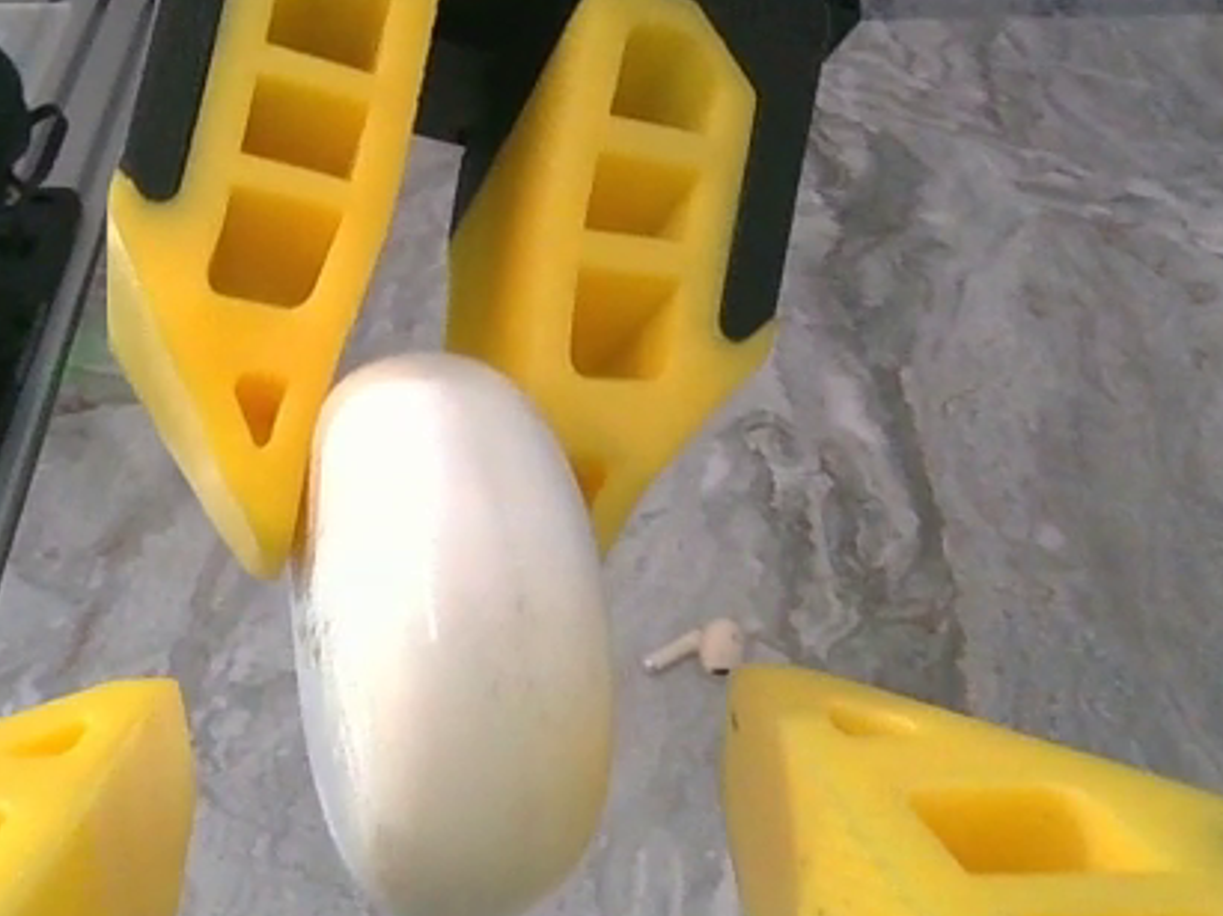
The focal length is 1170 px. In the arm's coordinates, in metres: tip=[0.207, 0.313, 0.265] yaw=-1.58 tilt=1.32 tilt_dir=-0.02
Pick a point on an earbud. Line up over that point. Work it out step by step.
Earbud: at (715, 643)
Spot straight below the gripper: (458, 728)
Error right in the image ≈ 0.089 m
Error up in the image ≈ 0.156 m
Image right, in the arm's axes = (cos(yaw), sin(yaw)) = (cos(-1.58), sin(-1.58)) = (-0.009, -1.000)
Image up, in the arm's axes = (-sin(yaw), cos(yaw)) = (1.000, -0.009)
Move = error right × image right + error up × image up = 0.089 × (-0.009, -1.000) + 0.156 × (1.000, -0.009) = (0.155, -0.090) m
Goal = tip + move = (0.207, 0.313) + (0.155, -0.090) = (0.362, 0.223) m
Distance to move = √(0.155² + (-0.090)²) = 0.179 m
Already lined up (within 0.02 m)? 0.179 ≥ 0.02, so no
